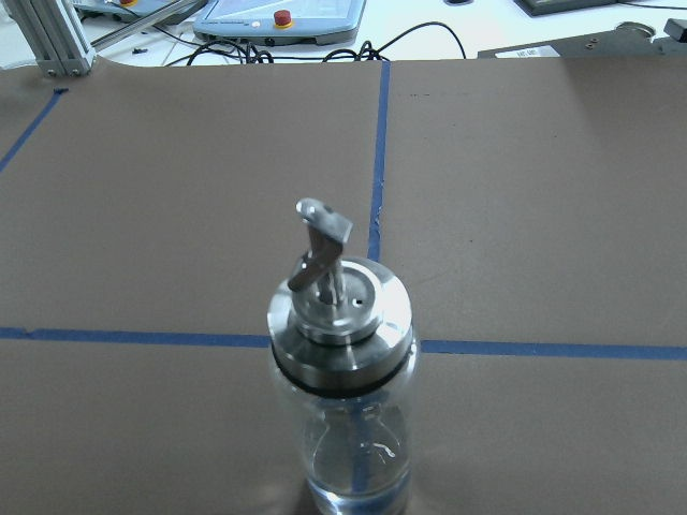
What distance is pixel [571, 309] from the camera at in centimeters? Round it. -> Around 36cm.
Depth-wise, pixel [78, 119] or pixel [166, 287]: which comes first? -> That's pixel [166, 287].
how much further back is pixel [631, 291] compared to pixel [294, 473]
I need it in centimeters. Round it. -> About 7cm.
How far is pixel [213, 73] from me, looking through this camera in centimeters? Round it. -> It's 62cm away.
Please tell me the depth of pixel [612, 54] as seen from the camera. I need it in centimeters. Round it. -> 65cm or so.
